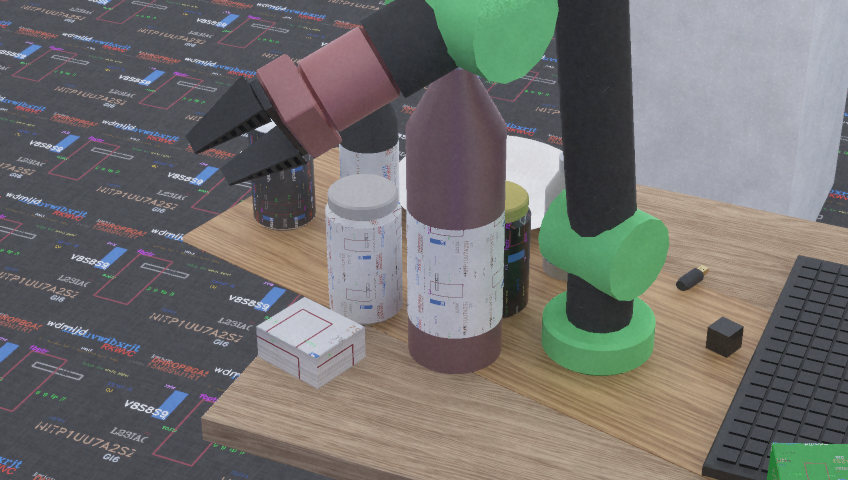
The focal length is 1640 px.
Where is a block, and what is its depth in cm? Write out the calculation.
Pixel: (724, 337)
Edge pixels: (708, 328), (741, 345)
Span in pixels = √((741 - 708)² + (345 - 328)²) = 37 px
Real span ≈ 3.6 cm
Distance = focal length · real span / span in pixels = 1640 · 3.6 / 37 = 159.6 cm
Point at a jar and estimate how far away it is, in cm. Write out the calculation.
Pixel: (364, 248)
Edge pixels: (362, 174), (365, 324)
Span in pixels = √((365 - 362)² + (324 - 174)²) = 150 px
Real span ≈ 14.3 cm
Distance = focal length · real span / span in pixels = 1640 · 14.3 / 150 = 156.3 cm
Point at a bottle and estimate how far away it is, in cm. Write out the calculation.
Pixel: (455, 225)
Edge pixels: (407, 220), (504, 220)
Span in pixels = 504 - 407 = 97 px
Real span ≈ 8.5 cm
Distance = focal length · real span / span in pixels = 1640 · 8.5 / 97 = 143.7 cm
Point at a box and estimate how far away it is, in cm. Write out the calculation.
Pixel: (311, 342)
Edge pixels: (266, 320), (354, 364)
Span in pixels = √((354 - 266)² + (364 - 320)²) = 98 px
Real span ≈ 9.2 cm
Distance = focal length · real span / span in pixels = 1640 · 9.2 / 98 = 154.0 cm
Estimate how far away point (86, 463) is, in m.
2.69
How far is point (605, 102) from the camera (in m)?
1.36
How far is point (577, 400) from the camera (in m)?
1.47
